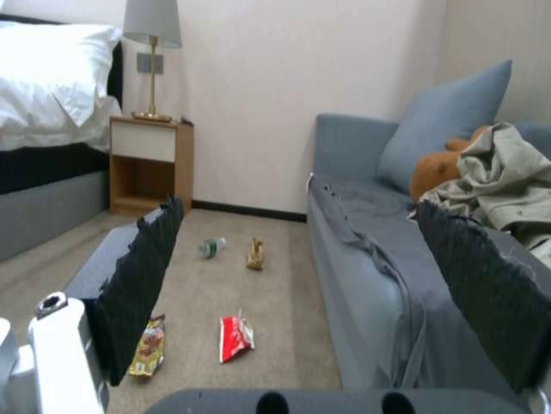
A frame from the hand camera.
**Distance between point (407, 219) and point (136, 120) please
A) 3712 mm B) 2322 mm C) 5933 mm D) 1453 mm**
D

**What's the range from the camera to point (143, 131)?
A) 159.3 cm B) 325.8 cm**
A

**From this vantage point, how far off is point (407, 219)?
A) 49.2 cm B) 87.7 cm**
B

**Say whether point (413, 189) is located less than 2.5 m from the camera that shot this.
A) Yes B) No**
A

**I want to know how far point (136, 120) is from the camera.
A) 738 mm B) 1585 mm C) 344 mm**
B

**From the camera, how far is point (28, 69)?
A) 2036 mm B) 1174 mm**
B

